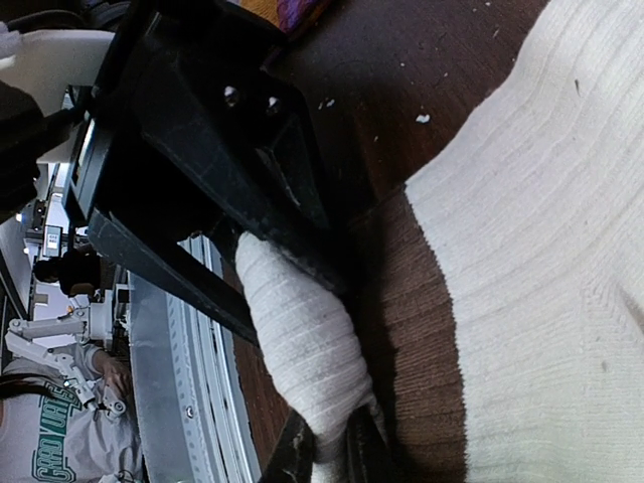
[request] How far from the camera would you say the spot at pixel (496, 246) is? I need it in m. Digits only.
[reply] 0.070
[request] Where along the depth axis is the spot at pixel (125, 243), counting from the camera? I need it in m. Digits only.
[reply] 0.095
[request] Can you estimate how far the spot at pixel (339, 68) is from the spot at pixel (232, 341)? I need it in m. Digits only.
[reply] 0.146
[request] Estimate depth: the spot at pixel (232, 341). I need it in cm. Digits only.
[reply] 17.8
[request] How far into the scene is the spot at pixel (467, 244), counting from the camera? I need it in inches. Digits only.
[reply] 3.0
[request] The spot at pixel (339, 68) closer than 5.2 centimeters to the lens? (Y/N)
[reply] N
